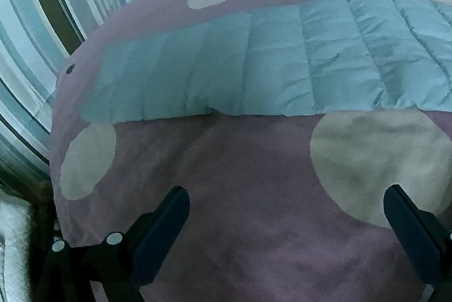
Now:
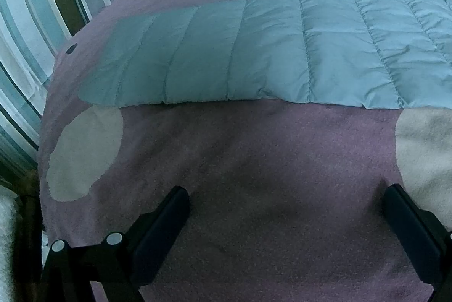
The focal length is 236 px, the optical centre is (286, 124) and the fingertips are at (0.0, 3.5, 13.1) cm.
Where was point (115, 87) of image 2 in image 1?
[108, 108]
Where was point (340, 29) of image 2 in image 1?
[278, 45]
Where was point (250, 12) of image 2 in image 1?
[209, 35]
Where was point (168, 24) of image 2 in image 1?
[146, 49]
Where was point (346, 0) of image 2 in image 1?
[292, 14]
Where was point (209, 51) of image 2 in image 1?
[174, 74]
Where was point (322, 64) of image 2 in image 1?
[255, 80]
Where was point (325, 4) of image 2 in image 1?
[271, 20]
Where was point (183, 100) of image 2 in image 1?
[155, 117]
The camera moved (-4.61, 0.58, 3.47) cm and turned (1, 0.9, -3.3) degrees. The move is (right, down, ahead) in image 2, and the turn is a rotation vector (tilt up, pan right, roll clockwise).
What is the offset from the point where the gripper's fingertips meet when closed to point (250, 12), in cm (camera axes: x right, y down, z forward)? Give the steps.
Match in image 1: (209, 35)
Lens distortion: too large to triangulate
Estimated depth ~ 18.8 cm
Right of the camera ~ -3.2 cm
Down from the camera ~ -9.9 cm
From the fingertips = (right, down, depth) - fingertips = (-3.2, -9.9, 18.8) - (0.0, 3.5, 13.1) = (-3.2, -13.4, 5.7) cm
Between the fingers? no
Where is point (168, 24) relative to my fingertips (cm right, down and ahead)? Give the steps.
Match in image 1: (146, 49)
Lens distortion: too large to triangulate
Estimated depth ~ 19.1 cm
Right of the camera ~ -11.4 cm
Down from the camera ~ -9.6 cm
From the fingertips = (right, down, depth) - fingertips = (-11.4, -9.6, 19.1) - (0.0, 3.5, 13.1) = (-11.4, -13.1, 6.0) cm
Between the fingers? no
